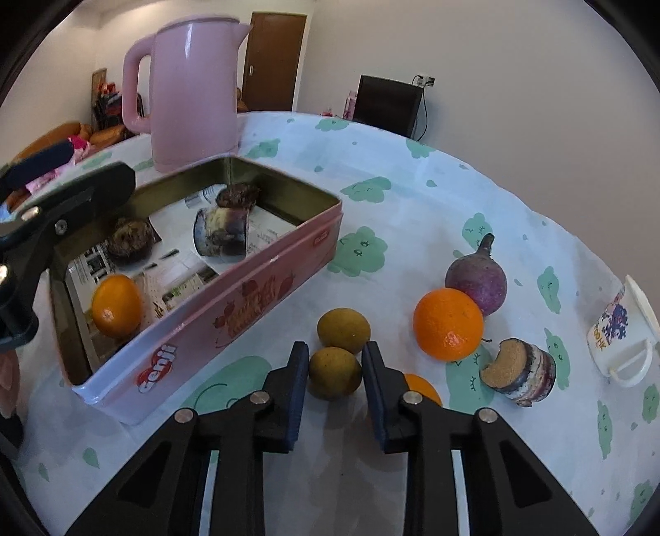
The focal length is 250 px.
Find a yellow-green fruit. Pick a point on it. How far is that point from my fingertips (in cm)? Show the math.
Where the fingertips would meet: pixel (335, 354), depth ≈ 12.9 cm
Yellow-green fruit: pixel (345, 328), depth ≈ 13.2 cm
Forward = object depth - fingertip depth = 13.2 - 12.9 = 0.3 cm
Right of the fingertips ≈ 0.5 cm
Down from the fingertips ≈ -1.3 cm
Total distance = √(forward² + right² + down²) = √(0.3² + 0.5² + (-1.3)²) = 1.4 cm
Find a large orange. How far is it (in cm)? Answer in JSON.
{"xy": [448, 323], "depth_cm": 13.3}
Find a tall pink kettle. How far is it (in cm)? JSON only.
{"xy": [191, 123], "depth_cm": 23.6}
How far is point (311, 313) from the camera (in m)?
0.160
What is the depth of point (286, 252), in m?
0.138
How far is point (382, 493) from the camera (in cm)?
9.0
